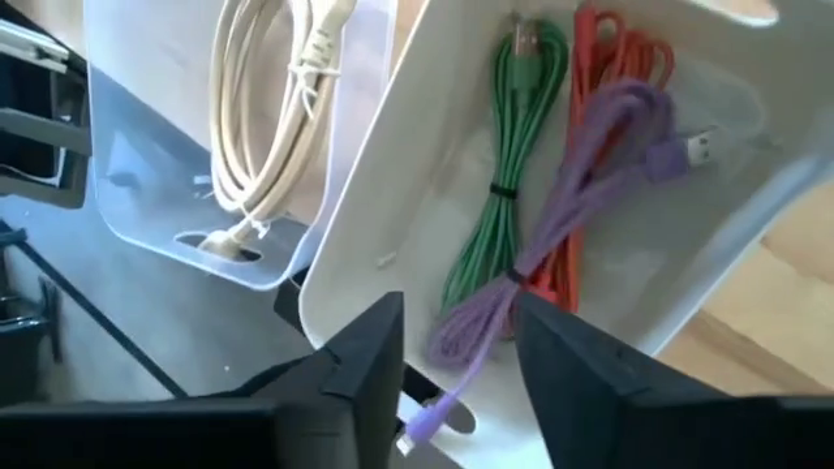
Looking through the camera, the white plastic bin at (390, 196) is about 213 mm away.
To line up with the white plastic bin at (390, 196), the gripper must shift left.
